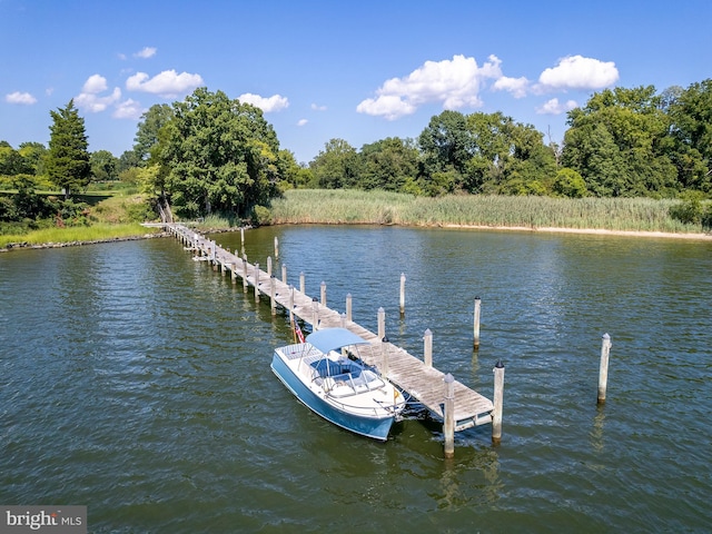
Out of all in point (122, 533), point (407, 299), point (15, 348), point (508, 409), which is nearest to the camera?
point (122, 533)

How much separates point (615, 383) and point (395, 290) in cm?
1483

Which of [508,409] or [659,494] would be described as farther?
[508,409]

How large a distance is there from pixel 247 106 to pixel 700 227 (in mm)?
59571

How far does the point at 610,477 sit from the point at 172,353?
1611cm

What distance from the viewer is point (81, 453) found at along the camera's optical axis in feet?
45.5

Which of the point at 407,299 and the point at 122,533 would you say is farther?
the point at 407,299

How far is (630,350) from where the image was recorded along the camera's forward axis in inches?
813

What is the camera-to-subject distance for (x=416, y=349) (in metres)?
20.9

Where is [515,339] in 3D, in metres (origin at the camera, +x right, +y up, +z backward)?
(6.85, -3.13, -21.98)

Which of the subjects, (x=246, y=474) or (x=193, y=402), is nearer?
(x=246, y=474)

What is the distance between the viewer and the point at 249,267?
1288 inches

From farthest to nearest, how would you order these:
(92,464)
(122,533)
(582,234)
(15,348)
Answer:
(582,234) > (15,348) > (92,464) > (122,533)

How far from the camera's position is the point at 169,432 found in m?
14.9

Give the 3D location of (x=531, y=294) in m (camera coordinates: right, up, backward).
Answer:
(10.12, -1.57, -29.56)

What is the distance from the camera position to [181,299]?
2905 centimetres

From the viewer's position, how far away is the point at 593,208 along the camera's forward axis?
5984 centimetres

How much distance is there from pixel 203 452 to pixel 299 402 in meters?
3.60

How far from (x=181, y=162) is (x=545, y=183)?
53.5 meters

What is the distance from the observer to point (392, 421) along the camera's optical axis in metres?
13.7

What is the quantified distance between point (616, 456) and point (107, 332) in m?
21.0

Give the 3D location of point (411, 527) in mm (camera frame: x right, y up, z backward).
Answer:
(1188, -5629, -11047)

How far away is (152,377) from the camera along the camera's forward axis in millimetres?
18500
